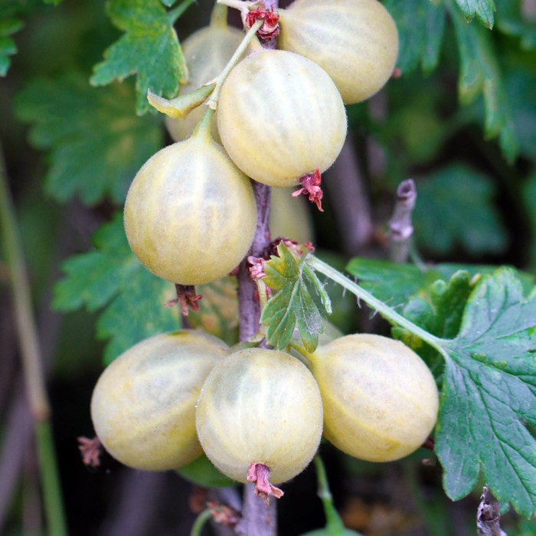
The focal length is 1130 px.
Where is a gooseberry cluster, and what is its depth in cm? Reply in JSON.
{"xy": [263, 403], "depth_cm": 13.9}
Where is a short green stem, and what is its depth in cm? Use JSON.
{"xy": [376, 302], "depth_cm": 15.8}
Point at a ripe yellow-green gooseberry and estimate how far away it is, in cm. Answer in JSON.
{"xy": [190, 210], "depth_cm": 13.8}
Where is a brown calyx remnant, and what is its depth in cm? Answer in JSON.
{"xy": [263, 482], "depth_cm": 13.8}
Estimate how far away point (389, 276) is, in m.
0.190
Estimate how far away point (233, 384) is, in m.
0.141
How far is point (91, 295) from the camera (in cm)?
20.3
